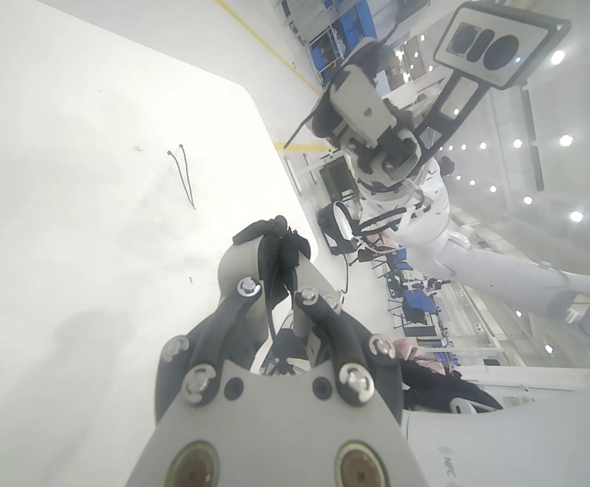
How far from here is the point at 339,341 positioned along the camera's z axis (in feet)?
0.234

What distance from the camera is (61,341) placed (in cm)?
19.1

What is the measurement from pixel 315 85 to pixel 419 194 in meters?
5.557

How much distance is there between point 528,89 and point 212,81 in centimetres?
634.1

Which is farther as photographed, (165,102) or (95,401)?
(165,102)

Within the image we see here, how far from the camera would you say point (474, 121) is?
15.226ft

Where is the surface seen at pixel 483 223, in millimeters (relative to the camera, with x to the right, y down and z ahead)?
(5030, -461, 5171)

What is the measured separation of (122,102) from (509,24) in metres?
0.431

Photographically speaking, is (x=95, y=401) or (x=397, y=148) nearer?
(x=397, y=148)

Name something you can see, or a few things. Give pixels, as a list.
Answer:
- black strand (274,295)

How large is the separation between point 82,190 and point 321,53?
20.030 ft

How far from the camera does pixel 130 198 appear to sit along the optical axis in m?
0.277

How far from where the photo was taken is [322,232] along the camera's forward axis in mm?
2637

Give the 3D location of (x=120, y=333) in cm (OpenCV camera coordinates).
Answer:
(-18.2, 10.2, 22.9)

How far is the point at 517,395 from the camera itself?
3.601 meters

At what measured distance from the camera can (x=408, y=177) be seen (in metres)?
0.226

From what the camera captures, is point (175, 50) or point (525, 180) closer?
point (175, 50)

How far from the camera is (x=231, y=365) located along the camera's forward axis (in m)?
0.066
